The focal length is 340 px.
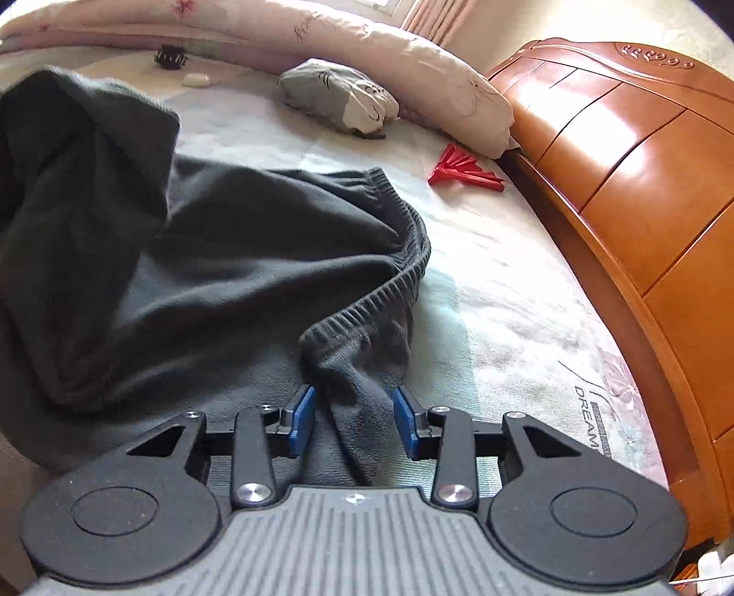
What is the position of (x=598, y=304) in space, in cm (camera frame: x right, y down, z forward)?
(40.5, -2.0, 46.7)

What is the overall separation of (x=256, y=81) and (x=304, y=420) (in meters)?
0.72

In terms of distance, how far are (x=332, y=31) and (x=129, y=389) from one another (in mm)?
820

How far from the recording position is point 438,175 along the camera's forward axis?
1.576 feet

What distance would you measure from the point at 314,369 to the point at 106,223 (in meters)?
0.12

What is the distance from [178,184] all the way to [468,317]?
0.833ft

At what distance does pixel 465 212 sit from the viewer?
1.521ft

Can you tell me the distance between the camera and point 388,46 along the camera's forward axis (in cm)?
62.7

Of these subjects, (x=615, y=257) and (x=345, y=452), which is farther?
(x=615, y=257)

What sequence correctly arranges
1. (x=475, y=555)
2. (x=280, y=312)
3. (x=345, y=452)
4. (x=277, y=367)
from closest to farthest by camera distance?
(x=475, y=555)
(x=345, y=452)
(x=277, y=367)
(x=280, y=312)

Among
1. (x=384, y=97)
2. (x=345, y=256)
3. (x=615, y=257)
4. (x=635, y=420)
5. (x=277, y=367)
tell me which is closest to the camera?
(x=277, y=367)

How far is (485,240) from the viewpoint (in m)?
0.42

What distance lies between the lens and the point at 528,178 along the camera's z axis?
2.424 feet

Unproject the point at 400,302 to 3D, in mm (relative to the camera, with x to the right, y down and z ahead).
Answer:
(25, -7, 192)

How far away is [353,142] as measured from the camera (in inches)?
19.06

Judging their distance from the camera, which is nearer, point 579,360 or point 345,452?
point 345,452

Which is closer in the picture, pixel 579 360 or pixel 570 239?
pixel 579 360

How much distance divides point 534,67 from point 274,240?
1391 mm

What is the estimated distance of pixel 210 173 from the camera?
219mm

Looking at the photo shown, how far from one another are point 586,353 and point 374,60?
2.399ft

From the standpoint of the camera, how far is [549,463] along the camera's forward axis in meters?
0.06

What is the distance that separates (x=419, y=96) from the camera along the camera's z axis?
678mm

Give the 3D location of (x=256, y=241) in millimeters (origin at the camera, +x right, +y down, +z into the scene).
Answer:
(-68, -51, 223)
